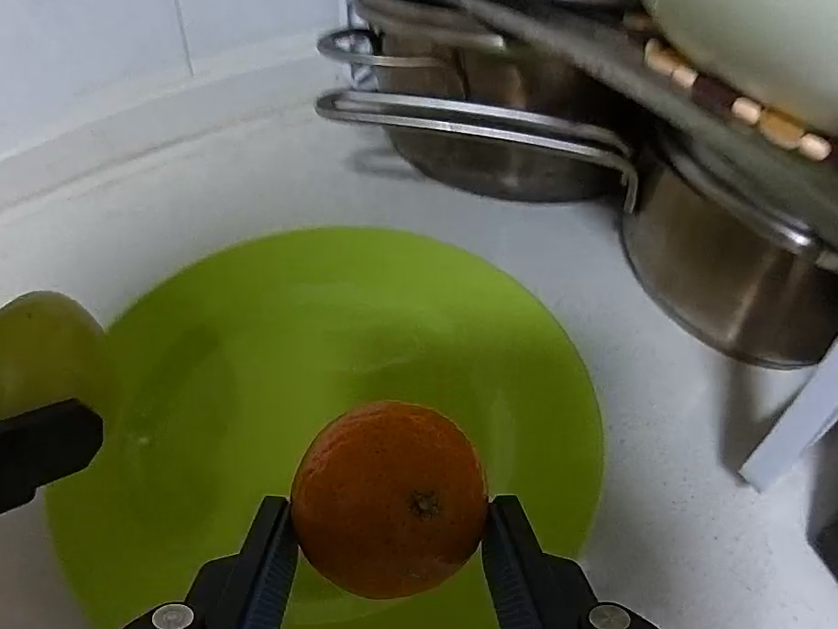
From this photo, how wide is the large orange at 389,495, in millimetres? 39 mm
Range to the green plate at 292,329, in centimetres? 26.2 cm
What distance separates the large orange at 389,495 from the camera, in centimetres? 10.4 cm
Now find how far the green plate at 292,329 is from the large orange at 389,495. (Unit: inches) 6.7 in
